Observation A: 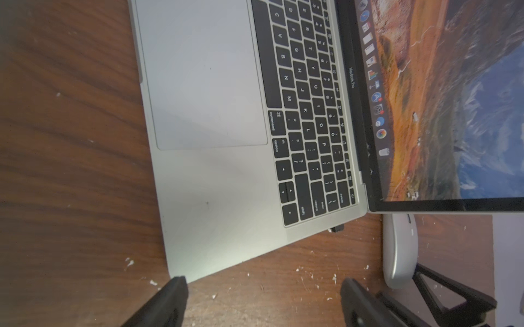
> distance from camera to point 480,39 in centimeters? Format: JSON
{"result_cm": 15.3}
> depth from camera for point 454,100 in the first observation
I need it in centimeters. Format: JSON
{"result_cm": 16.6}
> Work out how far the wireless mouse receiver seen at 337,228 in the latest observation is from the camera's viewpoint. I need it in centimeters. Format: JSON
{"result_cm": 22.0}
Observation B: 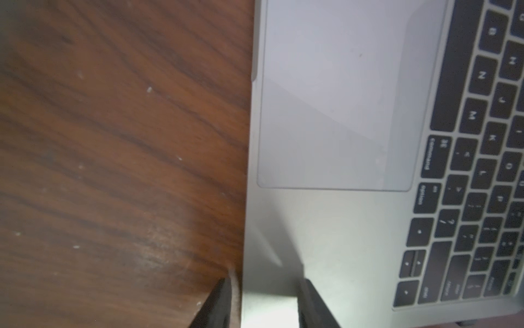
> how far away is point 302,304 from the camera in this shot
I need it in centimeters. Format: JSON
{"result_cm": 8.1}
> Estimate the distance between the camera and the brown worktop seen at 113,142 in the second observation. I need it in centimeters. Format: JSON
{"result_cm": 8.0}
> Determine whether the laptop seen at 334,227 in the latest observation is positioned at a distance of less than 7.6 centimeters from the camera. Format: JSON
{"result": false}
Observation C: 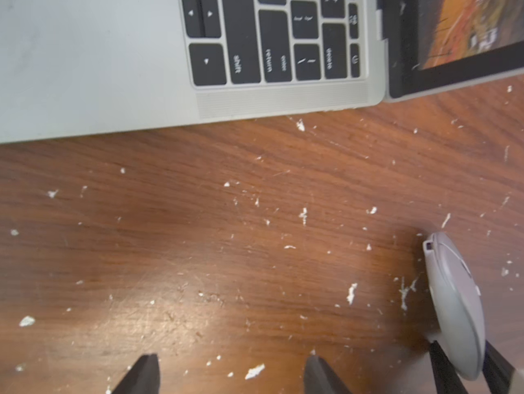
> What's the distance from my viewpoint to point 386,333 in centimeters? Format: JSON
{"result_cm": 25.0}
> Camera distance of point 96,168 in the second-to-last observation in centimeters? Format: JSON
{"result_cm": 7.9}
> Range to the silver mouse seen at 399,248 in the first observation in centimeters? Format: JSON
{"result_cm": 23.9}
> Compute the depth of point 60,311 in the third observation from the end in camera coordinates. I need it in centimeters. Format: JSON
{"result_cm": 10.1}
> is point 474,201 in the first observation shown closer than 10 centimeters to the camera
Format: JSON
{"result": false}
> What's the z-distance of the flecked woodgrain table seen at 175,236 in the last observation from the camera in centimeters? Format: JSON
{"result_cm": 14.2}
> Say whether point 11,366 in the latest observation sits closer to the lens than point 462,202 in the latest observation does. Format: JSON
{"result": true}
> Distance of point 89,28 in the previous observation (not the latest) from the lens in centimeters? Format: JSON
{"result_cm": 7.3}
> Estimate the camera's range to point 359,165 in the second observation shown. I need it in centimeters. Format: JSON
{"result_cm": 9.9}
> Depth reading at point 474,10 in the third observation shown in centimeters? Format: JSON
{"result_cm": 14.8}
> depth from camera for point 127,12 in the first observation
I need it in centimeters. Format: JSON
{"result_cm": 13.5}
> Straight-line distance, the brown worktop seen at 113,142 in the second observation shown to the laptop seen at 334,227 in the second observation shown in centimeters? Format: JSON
{"result_cm": 11.4}
